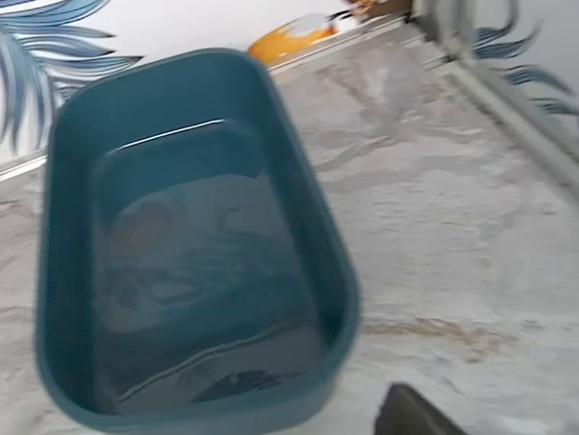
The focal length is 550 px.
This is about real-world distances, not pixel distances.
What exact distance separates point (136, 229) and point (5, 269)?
0.10 m

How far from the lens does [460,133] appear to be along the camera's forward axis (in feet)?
1.43

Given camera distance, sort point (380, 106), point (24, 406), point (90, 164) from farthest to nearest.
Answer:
point (380, 106)
point (90, 164)
point (24, 406)

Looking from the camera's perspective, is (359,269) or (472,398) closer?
(472,398)

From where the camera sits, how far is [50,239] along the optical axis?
12.71 inches

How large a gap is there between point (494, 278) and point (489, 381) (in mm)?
57

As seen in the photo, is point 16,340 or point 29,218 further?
point 29,218

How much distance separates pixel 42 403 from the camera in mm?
329

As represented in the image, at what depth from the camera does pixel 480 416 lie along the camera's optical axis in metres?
0.33

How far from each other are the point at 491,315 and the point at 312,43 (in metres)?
0.26

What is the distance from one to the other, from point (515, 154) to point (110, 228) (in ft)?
0.91

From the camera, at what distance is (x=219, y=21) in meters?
0.47

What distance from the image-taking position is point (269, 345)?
13.69 inches

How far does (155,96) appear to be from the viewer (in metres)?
0.42

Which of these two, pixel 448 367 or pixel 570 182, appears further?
pixel 570 182

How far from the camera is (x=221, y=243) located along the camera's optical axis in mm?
390

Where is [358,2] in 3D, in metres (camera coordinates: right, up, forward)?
(0.060, 0.182, 0.515)

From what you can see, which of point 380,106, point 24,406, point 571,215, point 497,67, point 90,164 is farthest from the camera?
point 497,67

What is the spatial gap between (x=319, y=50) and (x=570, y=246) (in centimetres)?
22.9

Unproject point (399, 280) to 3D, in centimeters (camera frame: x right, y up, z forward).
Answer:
(5.8, -3.1, 37.1)

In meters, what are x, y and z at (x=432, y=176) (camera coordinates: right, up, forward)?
(0.088, 0.029, 0.415)

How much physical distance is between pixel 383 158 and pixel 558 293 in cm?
12.0

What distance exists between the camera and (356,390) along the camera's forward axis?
33.4 centimetres
